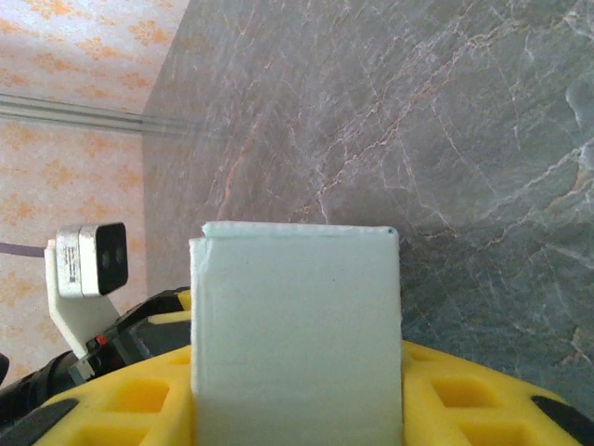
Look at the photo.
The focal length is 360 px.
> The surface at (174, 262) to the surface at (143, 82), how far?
34.7 centimeters
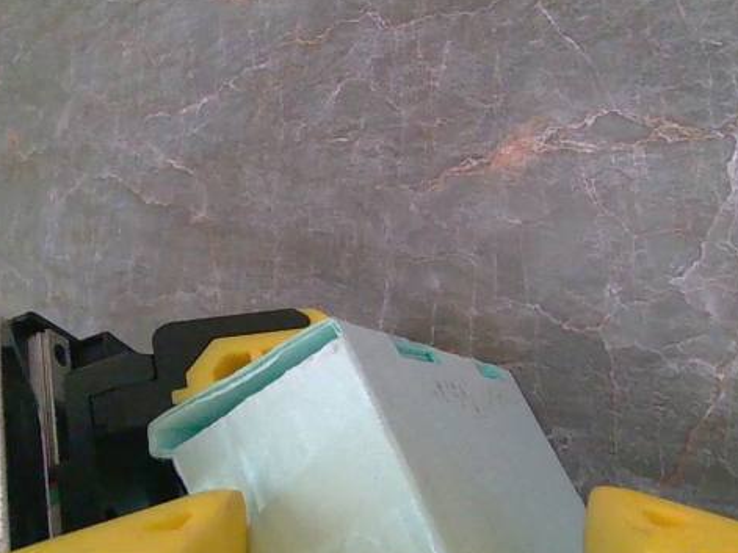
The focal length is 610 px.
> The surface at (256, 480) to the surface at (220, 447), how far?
1.0 centimeters
